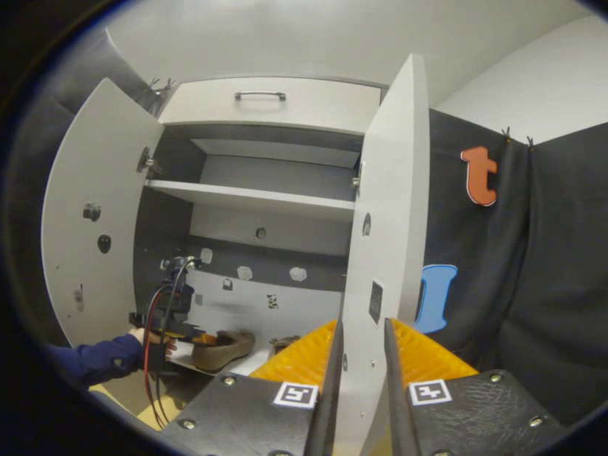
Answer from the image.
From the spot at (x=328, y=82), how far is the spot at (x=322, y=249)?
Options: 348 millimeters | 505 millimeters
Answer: 505 millimeters
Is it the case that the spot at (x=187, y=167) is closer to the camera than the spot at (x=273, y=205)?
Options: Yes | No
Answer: No
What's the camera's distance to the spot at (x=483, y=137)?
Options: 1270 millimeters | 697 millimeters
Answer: 697 millimeters
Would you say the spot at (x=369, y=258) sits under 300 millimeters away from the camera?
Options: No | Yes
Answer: Yes
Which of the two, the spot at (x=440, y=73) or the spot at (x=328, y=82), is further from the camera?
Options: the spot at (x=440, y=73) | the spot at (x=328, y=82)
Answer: the spot at (x=440, y=73)
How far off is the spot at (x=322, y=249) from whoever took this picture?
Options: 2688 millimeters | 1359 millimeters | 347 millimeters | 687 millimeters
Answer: 687 millimeters
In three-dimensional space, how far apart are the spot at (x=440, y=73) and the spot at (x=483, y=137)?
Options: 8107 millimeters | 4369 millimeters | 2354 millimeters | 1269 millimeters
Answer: 1269 millimeters
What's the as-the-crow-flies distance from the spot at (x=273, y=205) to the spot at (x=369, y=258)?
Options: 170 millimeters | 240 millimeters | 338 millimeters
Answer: 338 millimeters
